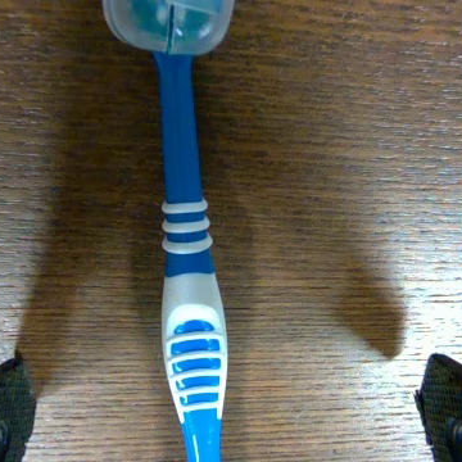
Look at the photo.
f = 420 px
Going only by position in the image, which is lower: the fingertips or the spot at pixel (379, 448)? the spot at pixel (379, 448)
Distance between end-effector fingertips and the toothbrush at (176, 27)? roughly 7.3 cm
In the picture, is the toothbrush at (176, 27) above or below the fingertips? above
